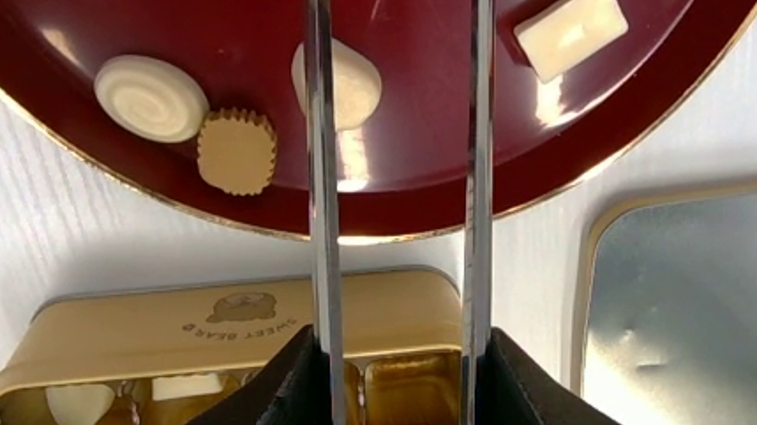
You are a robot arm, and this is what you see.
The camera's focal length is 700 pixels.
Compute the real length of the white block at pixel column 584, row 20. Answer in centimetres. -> roughly 3.5 cm
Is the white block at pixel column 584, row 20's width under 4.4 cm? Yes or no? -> yes
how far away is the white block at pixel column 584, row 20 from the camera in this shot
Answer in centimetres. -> roughly 24.0 cm
